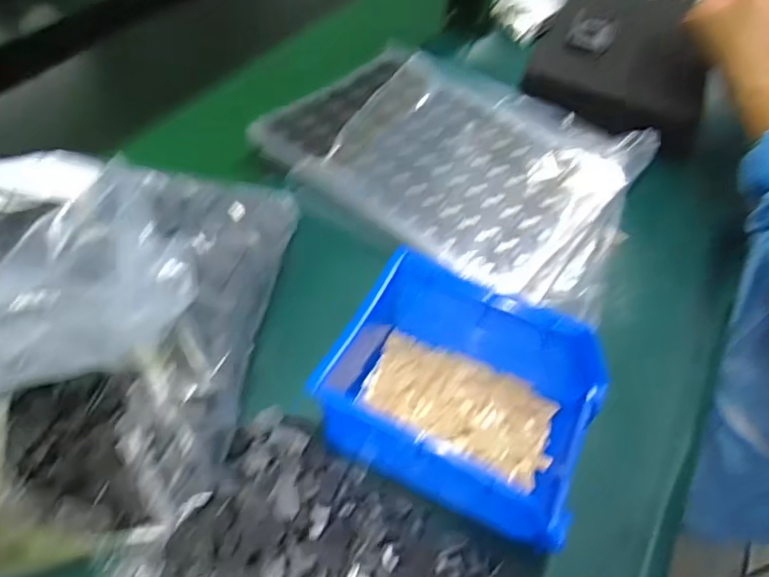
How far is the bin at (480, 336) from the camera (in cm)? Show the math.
Opposite edges: (307, 383), (568, 516)
True size ≈ 16.2 cm
Size in pixels = sqrt((568 - 307)^2 + (516 - 383)^2) = 293 px
Focal length ≈ 580 px
Distance = focal length * true size / size in pixels = 580 * 16.2 / 293 = 32.1 cm
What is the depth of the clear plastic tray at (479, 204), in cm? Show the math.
Opposite edges: (247, 126), (609, 253)
True size ≈ 31.6 cm
Size in pixels = sqrt((609 - 247)^2 + (253 - 126)^2) = 384 px
Distance = focal length * true size / size in pixels = 580 * 31.6 / 384 = 47.7 cm
